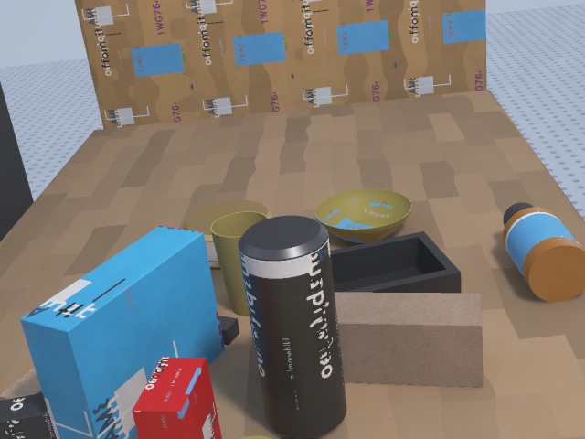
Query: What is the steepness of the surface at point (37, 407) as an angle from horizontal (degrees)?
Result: 0 degrees
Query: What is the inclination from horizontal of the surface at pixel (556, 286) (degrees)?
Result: 90 degrees
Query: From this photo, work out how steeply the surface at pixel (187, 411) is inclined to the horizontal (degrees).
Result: 89 degrees
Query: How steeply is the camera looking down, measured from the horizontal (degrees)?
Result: 25 degrees
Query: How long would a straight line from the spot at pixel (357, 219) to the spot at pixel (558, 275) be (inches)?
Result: 9 inches
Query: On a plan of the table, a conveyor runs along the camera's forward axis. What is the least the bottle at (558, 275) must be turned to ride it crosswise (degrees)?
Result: 88 degrees
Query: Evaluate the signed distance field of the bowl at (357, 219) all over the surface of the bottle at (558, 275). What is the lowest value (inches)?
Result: 3 inches
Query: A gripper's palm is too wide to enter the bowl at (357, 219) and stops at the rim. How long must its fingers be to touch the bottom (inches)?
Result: 1 inch
